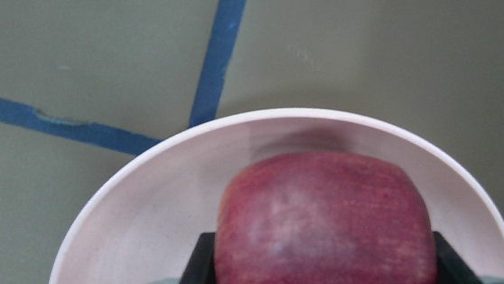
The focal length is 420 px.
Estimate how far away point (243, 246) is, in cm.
12.3
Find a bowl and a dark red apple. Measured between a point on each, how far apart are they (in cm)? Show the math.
Bowl: at (132, 238), depth ≈ 17.6 cm
Dark red apple: at (327, 256), depth ≈ 11.7 cm
Difference across the image ≈ 7.6 cm
Depth difference = 17.6 - 11.7 = 5.9 cm
Straight-line distance = sqrt(difference across the image^2 + depth difference^2) = sqrt(7.6^2 + 5.9^2) = 9.6 cm
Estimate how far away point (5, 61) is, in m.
0.161
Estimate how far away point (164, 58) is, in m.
0.166
